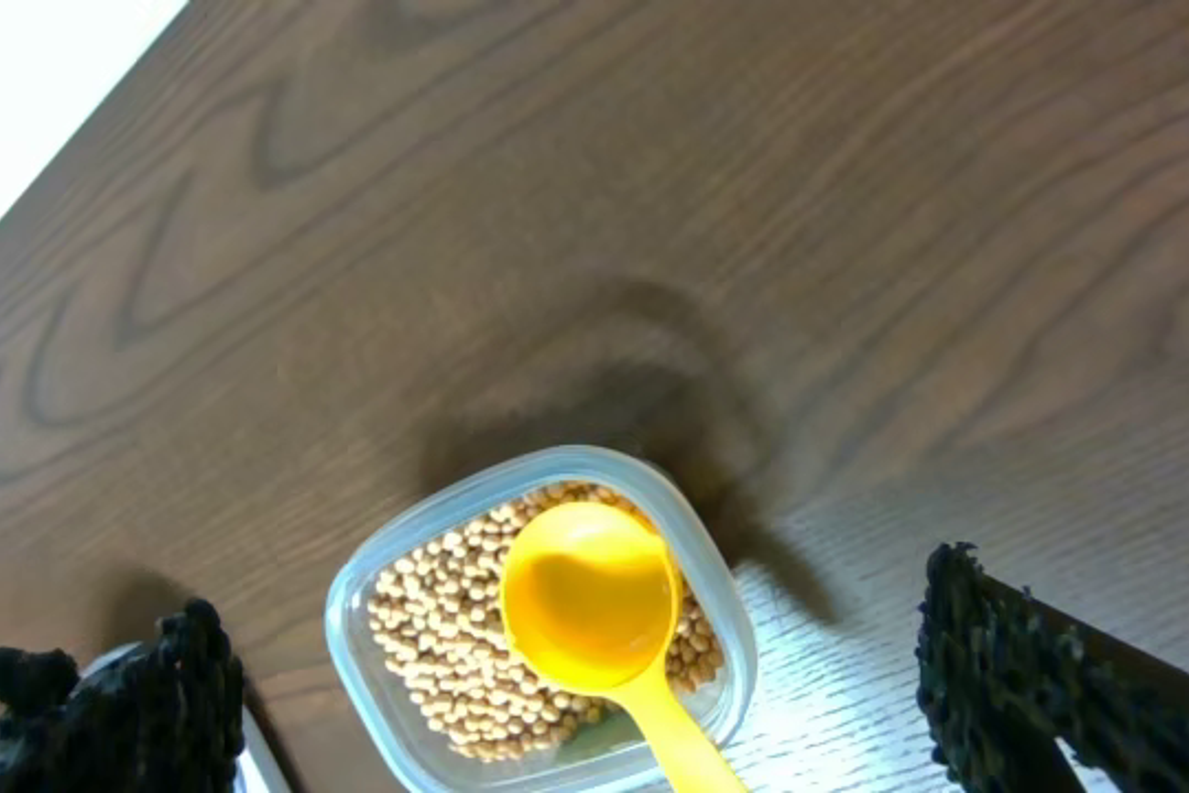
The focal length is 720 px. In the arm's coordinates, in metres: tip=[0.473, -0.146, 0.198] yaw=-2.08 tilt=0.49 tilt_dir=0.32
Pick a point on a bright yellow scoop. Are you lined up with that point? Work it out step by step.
Bright yellow scoop: pixel (591, 580)
Going straight down, the gripper lands at: (743, 428)
Offset right in the image: about -0.046 m
Offset up in the image: about -0.051 m
Image right, in the arm's axes = (cos(yaw), sin(yaw)) = (cos(-2.08), sin(-2.08)) = (-0.487, -0.873)
Image up, in the arm's axes = (-sin(yaw), cos(yaw)) = (0.873, -0.487)
Move = offset right * image right + offset up * image up = -0.046 * (-0.487, -0.873) + (-0.051) * (0.873, -0.487) = (-0.022, 0.065) m
New position = tip + move = (0.473, -0.146) + (-0.022, 0.065) = (0.451, -0.081) m
Distance to move = sqrt((-0.022)^2 + 0.065^2) = 0.069 m
Lined up (within 0.02 m)? 0.069 >= 0.02, so no
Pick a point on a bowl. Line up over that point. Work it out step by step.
Bowl: pixel (606, 761)
Going straight down, the gripper lands at: (743, 428)
Offset right in the image: about -0.037 m
Offset up in the image: about -0.114 m
Image right, in the arm's axes = (cos(yaw), sin(yaw)) = (cos(-2.08), sin(-2.08)) = (-0.487, -0.873)
Image up, in the arm's axes = (-sin(yaw), cos(yaw)) = (0.873, -0.487)
Move = offset right * image right + offset up * image up = -0.037 * (-0.487, -0.873) + (-0.114) * (0.873, -0.487) = (-0.082, 0.088) m
New position = tip + move = (0.473, -0.146) + (-0.082, 0.088) = (0.391, -0.058) m
Distance to move = sqrt((-0.082)^2 + 0.088^2) = 0.120 m
Lined up before moving (within 0.02 m)? 0.120 >= 0.02, so no
